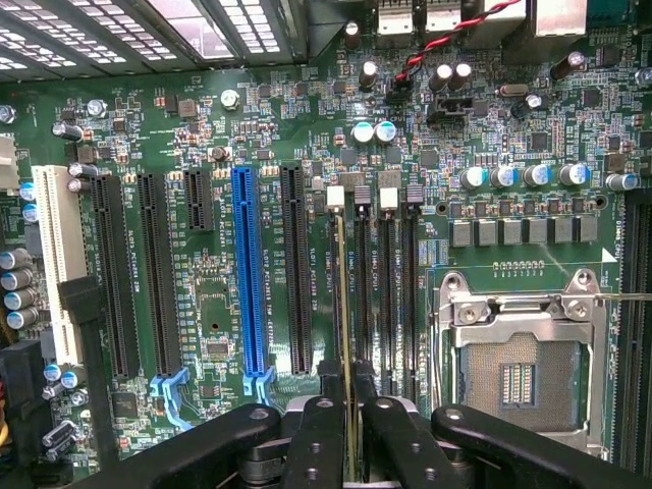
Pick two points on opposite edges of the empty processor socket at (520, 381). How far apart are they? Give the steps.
True size ≈ 5.3 cm
Edges: (458, 379), (577, 384)
Size in the image = √((577 - 458)² + (384 - 379)²) = 119 px
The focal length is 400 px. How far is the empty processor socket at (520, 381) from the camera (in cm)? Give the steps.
Distance from the camera = focal length × true size / size in the image = 400 × 5.3 / 119 = 17.8 cm
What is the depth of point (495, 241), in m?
0.17
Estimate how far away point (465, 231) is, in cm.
16.9
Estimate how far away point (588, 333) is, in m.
0.17
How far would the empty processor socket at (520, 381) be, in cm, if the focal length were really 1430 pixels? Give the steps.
Distance from the camera = focal length × true size / size in the image = 1430 × 5.3 / 119 = 63.7 cm
